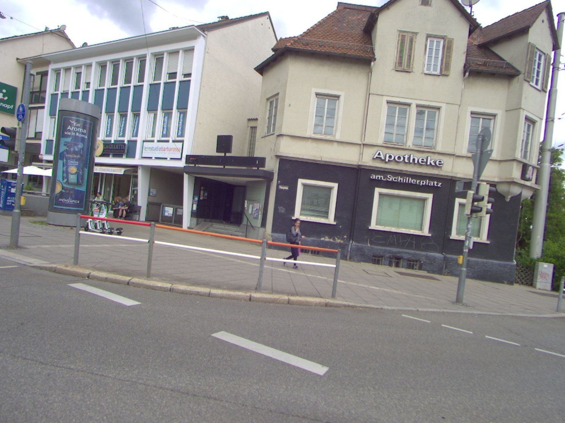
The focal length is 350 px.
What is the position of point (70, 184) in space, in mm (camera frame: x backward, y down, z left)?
(-13484, -1018, 8240)

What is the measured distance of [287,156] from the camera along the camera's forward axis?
1576 cm

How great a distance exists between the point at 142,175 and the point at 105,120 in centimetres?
489

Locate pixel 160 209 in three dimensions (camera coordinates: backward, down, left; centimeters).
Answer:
(-2162, -10, 757)

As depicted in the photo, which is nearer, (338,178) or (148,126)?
(338,178)

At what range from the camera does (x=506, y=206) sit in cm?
1581

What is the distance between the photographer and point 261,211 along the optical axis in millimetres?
16318

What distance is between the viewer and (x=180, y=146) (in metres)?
18.6

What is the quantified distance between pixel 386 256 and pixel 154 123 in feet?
48.5

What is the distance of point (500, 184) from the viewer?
619 inches

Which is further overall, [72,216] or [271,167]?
[271,167]

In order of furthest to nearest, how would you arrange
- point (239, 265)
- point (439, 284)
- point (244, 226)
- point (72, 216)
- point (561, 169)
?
point (561, 169), point (244, 226), point (72, 216), point (439, 284), point (239, 265)

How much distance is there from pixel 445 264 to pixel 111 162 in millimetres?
19177

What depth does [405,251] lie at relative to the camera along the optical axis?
15622 millimetres

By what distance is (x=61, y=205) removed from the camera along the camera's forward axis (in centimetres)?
1344

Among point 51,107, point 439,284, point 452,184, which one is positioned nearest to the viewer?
point 439,284

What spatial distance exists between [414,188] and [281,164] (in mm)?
6032

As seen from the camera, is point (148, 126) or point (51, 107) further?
point (51, 107)

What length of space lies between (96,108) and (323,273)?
36.2 ft

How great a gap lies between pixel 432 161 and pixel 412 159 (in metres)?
0.85

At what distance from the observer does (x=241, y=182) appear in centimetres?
1916

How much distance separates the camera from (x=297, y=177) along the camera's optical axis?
15.9 meters

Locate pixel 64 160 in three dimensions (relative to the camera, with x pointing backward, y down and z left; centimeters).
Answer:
(-1346, -189, 845)
